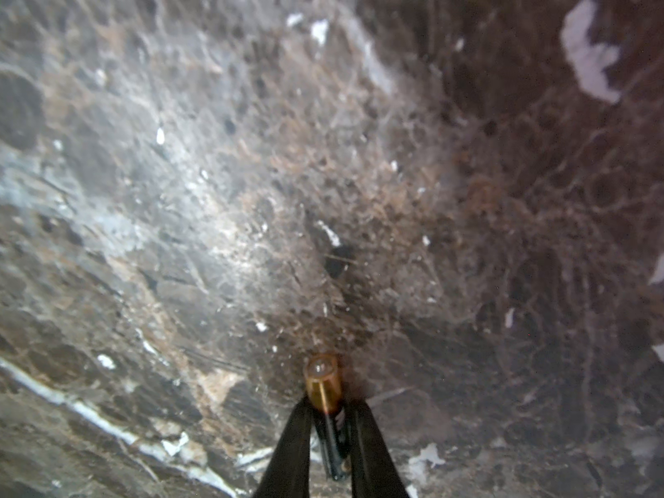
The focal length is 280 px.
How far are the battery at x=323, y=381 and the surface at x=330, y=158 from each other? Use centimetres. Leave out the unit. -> 5.9
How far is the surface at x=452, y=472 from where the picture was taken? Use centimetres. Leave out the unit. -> 10.5
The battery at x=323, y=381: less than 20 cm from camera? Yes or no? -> yes
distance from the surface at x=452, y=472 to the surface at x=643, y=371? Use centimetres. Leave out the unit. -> 7.1
